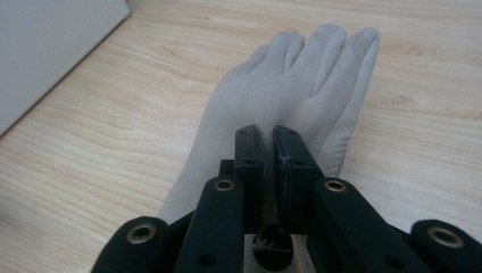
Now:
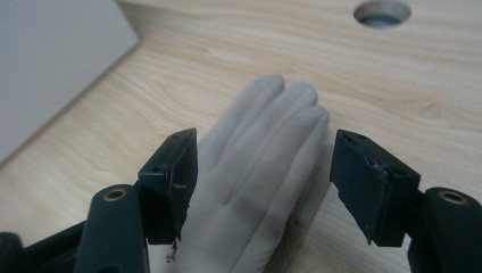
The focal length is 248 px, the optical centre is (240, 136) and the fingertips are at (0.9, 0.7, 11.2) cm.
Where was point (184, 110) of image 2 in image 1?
[201, 69]
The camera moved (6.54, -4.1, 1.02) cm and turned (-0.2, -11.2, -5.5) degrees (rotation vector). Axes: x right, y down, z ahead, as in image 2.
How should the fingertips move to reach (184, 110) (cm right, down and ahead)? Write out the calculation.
Same point in image 1: (201, 69)
Lens distortion: small
Without the rotation = (201, 69) rotated by (0.2, 11.2, 5.5) degrees = (256, 68)
Parallax in x = 256 − 184 = 72 px
Pixels from centre = 256 − 240 = 16 px
Depth = (focal length × move right − pixels from centre × move ahead) / parallax = (248 × 6.54 − 16 × 1.02) / 72 = (1621.92 − 16.32) / 72 = 1605.6 / 72 = 22.3 cm
Right of the camera = (x − centre x) × depth / focal length = (184 − 240) × 22.3 / 248 = -5.0 cm
Down from the camera = (y − centre y) × depth / focal length = (110 − 136) × 22.3 / 248 = -2.3 cm
From the fingertips = (right, down, depth) − fingertips = (-5.0, -2.3, 22.3) − (0.9, 0.7, 11.2) = (-5.9, -3.0, 11.1) cm
Would closing now pinch that exact spot? no
